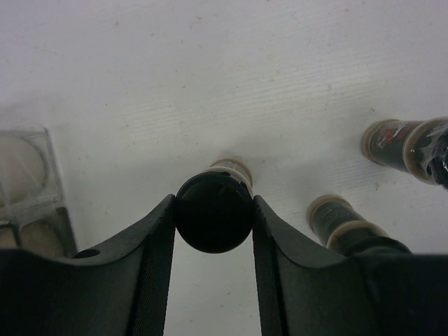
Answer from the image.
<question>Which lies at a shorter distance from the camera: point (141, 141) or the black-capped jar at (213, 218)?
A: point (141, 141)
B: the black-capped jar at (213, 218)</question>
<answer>B</answer>
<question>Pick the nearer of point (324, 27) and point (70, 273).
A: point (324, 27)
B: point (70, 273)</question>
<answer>B</answer>
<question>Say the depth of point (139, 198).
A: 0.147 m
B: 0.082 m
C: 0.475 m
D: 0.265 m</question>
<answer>D</answer>
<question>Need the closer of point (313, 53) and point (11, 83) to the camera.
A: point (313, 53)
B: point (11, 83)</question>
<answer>A</answer>
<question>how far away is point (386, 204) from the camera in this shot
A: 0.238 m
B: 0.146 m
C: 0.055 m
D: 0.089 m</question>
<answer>A</answer>
